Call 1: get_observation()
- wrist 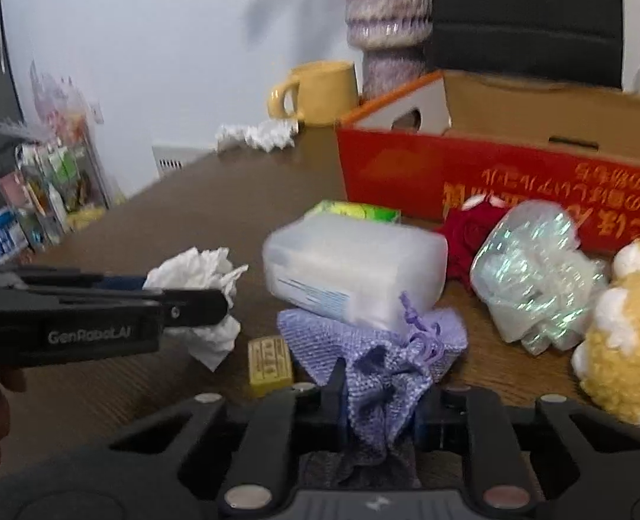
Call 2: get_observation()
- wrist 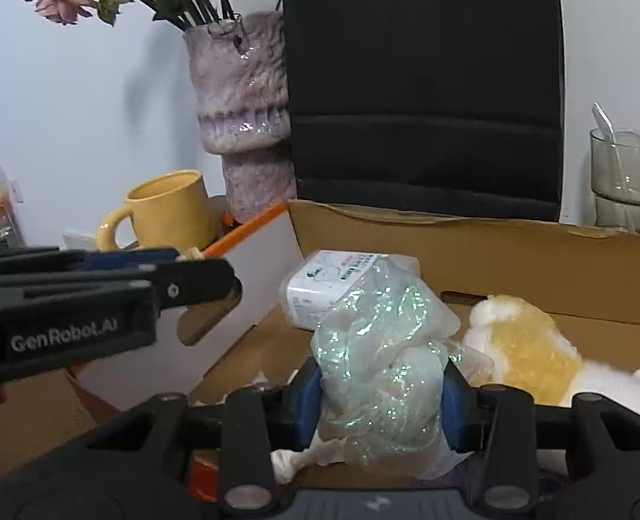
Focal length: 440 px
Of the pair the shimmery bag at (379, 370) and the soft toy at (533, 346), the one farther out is the soft toy.
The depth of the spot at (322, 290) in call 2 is 28.9cm.
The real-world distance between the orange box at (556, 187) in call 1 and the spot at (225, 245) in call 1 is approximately 25.1cm.
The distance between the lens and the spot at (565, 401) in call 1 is 8.1cm.
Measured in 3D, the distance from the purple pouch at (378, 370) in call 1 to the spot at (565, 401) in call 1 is 5.5cm.
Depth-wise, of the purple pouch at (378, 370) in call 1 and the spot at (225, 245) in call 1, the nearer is the purple pouch at (378, 370) in call 1.
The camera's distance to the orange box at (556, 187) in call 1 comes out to 24.9cm.
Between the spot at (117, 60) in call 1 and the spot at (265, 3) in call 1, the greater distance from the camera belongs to the spot at (117, 60) in call 1.
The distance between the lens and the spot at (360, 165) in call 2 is 40.0cm.
